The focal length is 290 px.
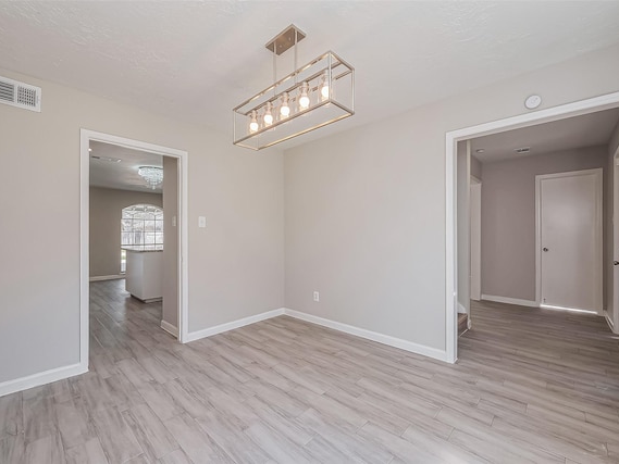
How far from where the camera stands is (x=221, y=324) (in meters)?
3.56

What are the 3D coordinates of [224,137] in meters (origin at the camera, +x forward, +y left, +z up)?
(3.59, 1.08, 1.20)

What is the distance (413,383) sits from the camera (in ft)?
7.81

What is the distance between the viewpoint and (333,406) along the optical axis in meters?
2.06

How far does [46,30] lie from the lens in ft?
5.80

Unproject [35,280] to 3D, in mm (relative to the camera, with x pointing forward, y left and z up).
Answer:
(2293, 2255, -402)

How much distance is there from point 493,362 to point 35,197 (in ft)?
14.2

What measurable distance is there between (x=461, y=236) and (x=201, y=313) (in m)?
3.34

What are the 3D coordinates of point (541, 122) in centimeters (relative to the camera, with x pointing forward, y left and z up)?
(232, -184, 88)

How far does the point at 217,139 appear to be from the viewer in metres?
3.52

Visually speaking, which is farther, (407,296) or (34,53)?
(407,296)

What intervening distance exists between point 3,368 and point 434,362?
3614 mm

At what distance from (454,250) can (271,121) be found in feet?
6.64

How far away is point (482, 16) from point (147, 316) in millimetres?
4953

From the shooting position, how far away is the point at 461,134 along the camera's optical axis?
2.67 metres

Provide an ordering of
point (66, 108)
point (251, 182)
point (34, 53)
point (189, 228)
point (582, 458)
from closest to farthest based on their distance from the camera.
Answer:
1. point (582, 458)
2. point (34, 53)
3. point (66, 108)
4. point (189, 228)
5. point (251, 182)

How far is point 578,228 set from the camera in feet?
14.8

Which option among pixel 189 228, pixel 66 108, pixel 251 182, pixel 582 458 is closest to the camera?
pixel 582 458

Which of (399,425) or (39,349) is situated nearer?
(399,425)

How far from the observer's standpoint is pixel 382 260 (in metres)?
3.24

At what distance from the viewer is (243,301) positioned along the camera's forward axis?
150 inches

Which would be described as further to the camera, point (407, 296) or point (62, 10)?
point (407, 296)

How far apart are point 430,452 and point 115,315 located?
4464mm
